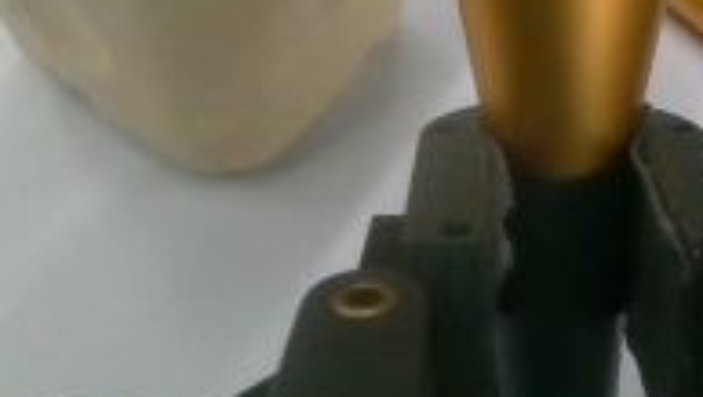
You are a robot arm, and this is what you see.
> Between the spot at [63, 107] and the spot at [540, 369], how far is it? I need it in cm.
Somewhere around 16.2 cm.
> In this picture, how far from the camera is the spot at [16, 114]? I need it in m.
It's roughly 0.212 m from the lens.
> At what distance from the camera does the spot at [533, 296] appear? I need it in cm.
8.4 cm or so.
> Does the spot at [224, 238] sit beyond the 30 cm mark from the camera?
no
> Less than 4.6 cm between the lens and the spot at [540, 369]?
no
